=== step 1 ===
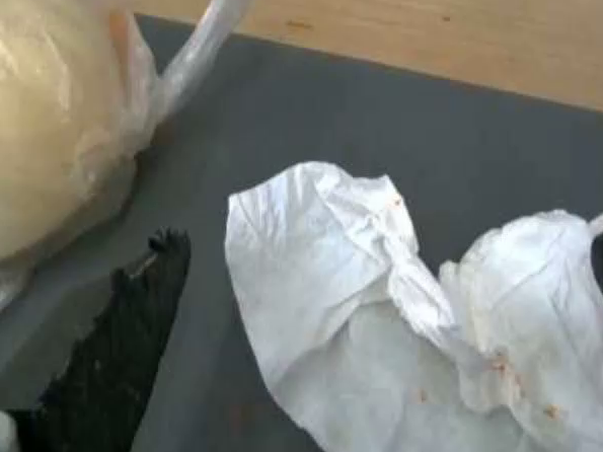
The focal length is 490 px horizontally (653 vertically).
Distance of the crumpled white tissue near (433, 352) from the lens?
11.0 cm or so.
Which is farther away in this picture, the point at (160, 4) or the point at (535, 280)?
The point at (160, 4) is further.
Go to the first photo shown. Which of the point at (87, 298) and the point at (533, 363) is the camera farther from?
The point at (533, 363), I'd say.
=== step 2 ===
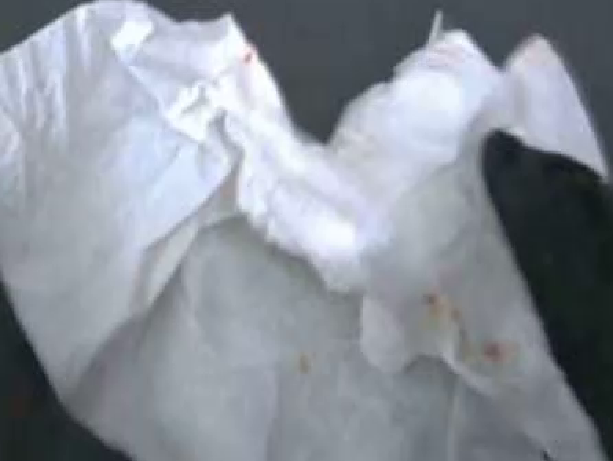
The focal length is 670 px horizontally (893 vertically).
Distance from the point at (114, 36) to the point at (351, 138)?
It's about 4.6 cm.
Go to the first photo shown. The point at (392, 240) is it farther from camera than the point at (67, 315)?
Yes
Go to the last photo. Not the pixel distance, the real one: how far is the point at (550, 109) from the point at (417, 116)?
roughly 2.7 cm
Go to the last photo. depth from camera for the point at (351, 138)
12.7 cm, roughly.
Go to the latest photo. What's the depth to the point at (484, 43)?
I'd say 16.8 cm.
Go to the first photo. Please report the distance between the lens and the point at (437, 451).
That's 10.7 cm.
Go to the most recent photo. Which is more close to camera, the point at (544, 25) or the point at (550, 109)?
Looks like the point at (550, 109).
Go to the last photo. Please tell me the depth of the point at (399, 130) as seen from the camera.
Roughly 12.8 cm.
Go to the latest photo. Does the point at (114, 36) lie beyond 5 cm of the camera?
Yes
